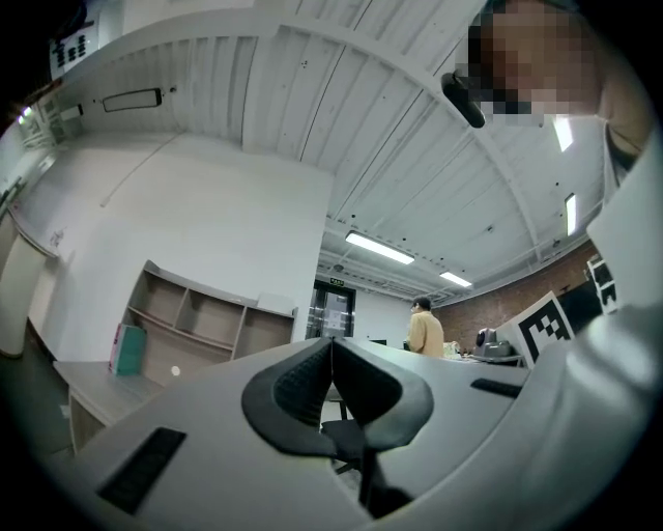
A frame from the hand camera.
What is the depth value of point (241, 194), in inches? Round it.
It's roughly 43 in from the lens.
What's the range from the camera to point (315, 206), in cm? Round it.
Estimated at 135 cm.
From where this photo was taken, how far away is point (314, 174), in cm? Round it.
The camera is 156 cm from point (314, 174).
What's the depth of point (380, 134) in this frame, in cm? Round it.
About 125 cm.
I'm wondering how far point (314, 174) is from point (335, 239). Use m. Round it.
Roughly 1.25 m.
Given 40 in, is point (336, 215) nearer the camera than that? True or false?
False.
